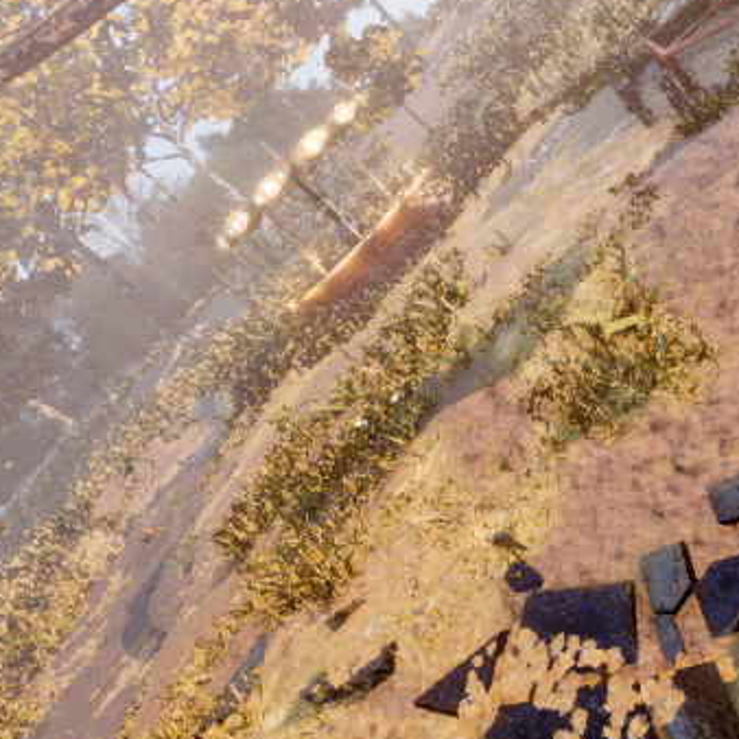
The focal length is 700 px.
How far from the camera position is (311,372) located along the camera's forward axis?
868 inches

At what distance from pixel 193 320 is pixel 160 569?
58.6 metres

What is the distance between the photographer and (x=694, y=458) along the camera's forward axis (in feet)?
17.3

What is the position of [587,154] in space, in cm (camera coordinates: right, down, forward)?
(492, -479, 1532)

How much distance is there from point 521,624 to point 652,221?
5939 mm

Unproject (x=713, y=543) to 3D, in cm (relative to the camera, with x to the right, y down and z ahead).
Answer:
(238, 120, 448)

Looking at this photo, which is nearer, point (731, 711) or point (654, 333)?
point (731, 711)

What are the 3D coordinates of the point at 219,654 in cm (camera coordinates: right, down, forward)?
(-201, 399, 996)

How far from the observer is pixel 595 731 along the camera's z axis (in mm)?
3981

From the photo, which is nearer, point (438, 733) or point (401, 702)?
point (438, 733)

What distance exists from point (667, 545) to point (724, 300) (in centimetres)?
299

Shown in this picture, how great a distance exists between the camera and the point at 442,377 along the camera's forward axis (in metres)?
11.3

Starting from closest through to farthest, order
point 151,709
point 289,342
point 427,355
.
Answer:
point 151,709 → point 427,355 → point 289,342

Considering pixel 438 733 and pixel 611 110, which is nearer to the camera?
pixel 438 733

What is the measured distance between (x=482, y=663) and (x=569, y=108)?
19.9 m

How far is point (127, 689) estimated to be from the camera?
14.4 metres

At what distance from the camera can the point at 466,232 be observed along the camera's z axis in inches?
767

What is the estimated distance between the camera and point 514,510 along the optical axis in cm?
691

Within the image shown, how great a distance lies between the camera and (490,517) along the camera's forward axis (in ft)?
23.2

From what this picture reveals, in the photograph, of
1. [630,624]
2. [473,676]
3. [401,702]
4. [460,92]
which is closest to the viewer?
[630,624]

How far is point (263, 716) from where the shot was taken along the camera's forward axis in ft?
23.8

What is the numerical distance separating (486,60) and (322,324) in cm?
2430

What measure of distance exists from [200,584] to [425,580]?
8.09 meters
